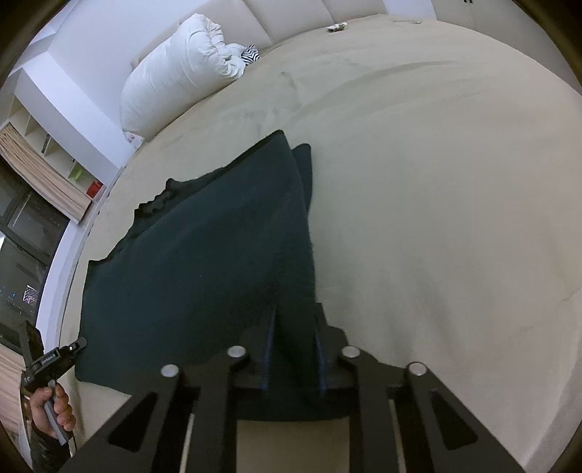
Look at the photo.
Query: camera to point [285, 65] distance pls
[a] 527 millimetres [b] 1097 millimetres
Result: [a]
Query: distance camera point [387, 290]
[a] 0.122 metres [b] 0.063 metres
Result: [a]
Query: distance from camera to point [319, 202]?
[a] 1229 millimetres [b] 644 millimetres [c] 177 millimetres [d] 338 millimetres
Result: [c]
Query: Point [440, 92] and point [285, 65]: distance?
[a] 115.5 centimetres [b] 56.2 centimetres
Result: [b]
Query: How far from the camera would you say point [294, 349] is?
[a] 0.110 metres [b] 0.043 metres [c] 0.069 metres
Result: [a]
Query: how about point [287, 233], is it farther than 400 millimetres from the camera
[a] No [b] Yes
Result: [a]
